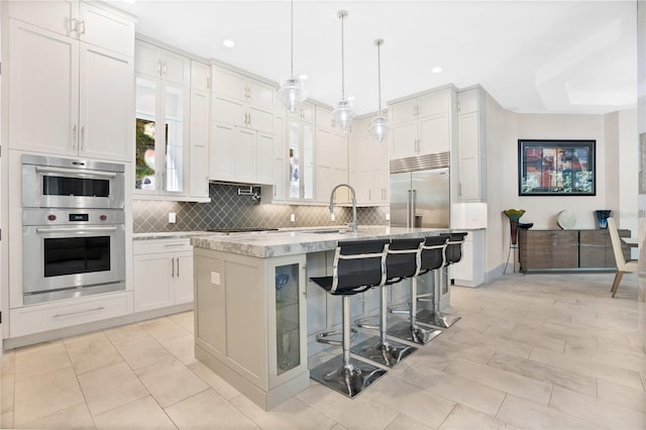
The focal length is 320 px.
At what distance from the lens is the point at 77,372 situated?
222cm

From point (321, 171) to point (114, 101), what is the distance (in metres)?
3.27

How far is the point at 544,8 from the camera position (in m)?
3.11

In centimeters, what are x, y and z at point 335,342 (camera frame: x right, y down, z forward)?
(9, 94, 239)

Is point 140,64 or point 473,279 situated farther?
point 473,279

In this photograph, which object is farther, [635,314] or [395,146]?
[395,146]

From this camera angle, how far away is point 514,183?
20.8 ft

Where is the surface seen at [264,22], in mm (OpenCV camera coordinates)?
(-597, -1979, 3342)

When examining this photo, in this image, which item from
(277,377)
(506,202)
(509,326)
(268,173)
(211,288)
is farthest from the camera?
(506,202)

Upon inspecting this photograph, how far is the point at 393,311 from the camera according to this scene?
3.30m

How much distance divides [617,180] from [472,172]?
3433 millimetres

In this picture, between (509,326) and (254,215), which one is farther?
(254,215)

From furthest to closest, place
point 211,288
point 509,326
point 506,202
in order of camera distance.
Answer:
point 506,202 → point 509,326 → point 211,288

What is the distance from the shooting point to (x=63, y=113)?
2832 mm

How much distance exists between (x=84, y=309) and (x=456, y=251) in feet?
11.4

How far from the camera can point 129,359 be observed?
7.95ft

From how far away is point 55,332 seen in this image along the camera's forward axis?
2.80 metres

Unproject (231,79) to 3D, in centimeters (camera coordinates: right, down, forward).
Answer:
(-121, -180, 430)

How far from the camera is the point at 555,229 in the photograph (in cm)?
620

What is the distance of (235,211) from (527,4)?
4075 millimetres

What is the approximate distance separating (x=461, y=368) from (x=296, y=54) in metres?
3.71

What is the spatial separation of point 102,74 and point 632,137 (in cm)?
822

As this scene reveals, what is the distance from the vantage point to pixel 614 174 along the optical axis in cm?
612
